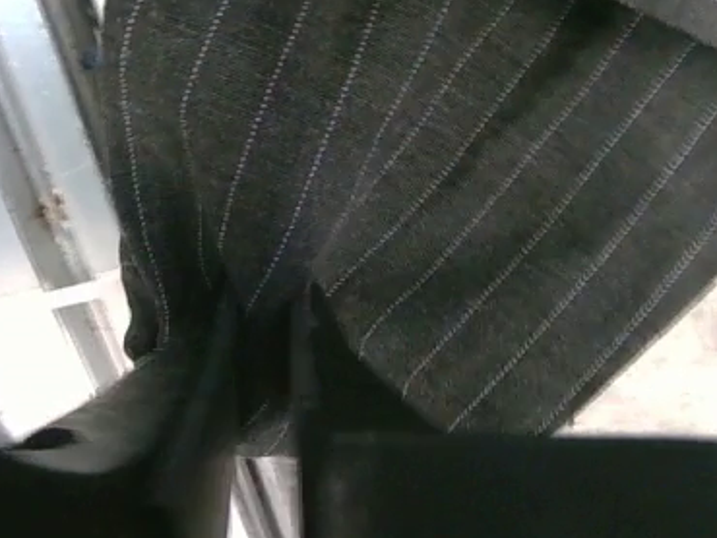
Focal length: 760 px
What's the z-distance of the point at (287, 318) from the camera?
It's about 13.0 centimetres away.
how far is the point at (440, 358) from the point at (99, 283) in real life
roughly 6.8 centimetres
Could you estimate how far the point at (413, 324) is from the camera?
About 15.1 centimetres from the camera.
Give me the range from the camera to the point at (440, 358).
Around 15.3 centimetres.
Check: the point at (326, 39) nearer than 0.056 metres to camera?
no
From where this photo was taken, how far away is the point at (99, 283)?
Around 14.4 centimetres.
